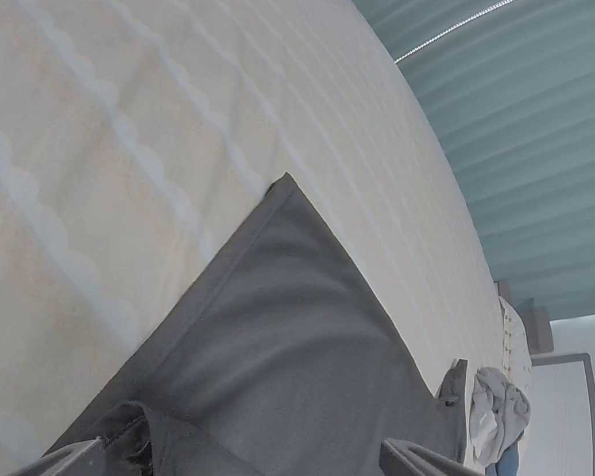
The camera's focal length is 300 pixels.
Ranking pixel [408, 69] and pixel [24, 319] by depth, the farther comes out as pixel [408, 69].
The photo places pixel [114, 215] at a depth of 14.7 centimeters.
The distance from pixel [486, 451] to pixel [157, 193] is 84.6 centimeters.
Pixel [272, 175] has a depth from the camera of 26.7 centimeters.
